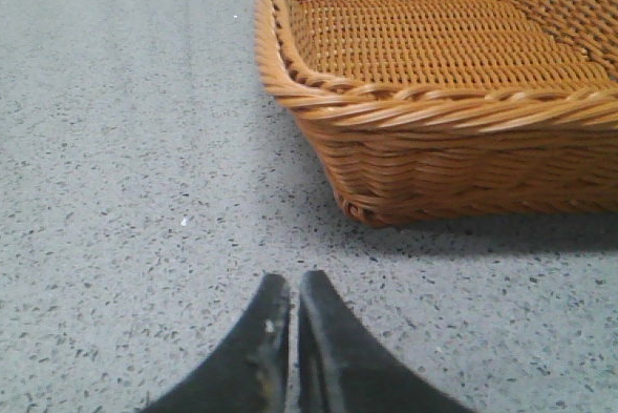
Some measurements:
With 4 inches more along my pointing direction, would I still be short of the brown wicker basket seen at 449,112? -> No
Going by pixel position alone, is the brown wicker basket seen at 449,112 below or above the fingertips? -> Above
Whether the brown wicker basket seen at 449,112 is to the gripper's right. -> Yes
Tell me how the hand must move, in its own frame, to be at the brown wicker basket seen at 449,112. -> Right: 1.8 inches, then up: 1.6 inches, then forward: 1.9 inches
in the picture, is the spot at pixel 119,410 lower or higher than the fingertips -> Lower
